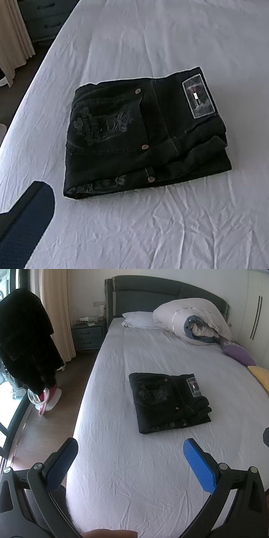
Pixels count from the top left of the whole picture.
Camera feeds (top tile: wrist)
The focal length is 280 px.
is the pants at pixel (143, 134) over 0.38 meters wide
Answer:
no
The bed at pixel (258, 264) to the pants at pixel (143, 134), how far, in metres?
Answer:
0.245 meters
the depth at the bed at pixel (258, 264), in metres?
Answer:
0.269 meters
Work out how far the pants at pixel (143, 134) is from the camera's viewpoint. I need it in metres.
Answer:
0.417 meters
